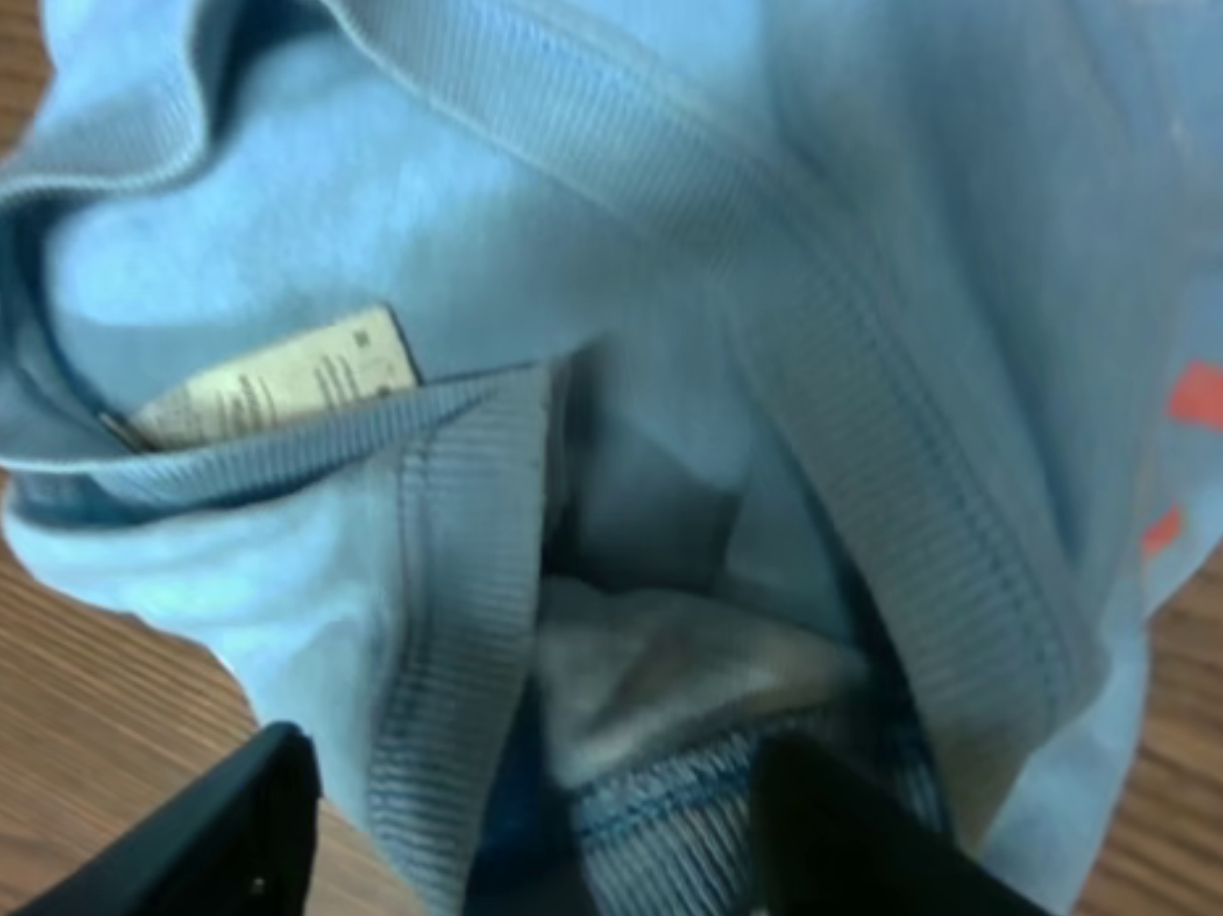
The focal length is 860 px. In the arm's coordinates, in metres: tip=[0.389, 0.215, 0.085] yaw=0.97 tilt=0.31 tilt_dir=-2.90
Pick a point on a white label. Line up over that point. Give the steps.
White label: pixel (303, 388)
Where the gripper would land: (560, 703)
Error right in the picture ≈ -0.053 m
Error up in the picture ≈ 0.034 m
Picture right, in the arm's axes = (cos(yaw), sin(yaw)) = (cos(0.97), sin(0.97)) = (0.565, 0.825)
Picture up, in the arm's axes = (-sin(yaw), cos(yaw)) = (-0.825, 0.565)
Move = error right × picture right + error up × picture up = -0.053 × (0.565, 0.825) + 0.034 × (-0.825, 0.565) = (-0.058, -0.025) m
Goal = tip + move = (0.389, 0.215) + (-0.058, -0.025) = (0.331, 0.190) m
Distance to move = √((-0.058)² + (-0.025)²) = 0.063 m
Lined up to begin with (within 0.02 m)? 0.063 ≥ 0.02, so no
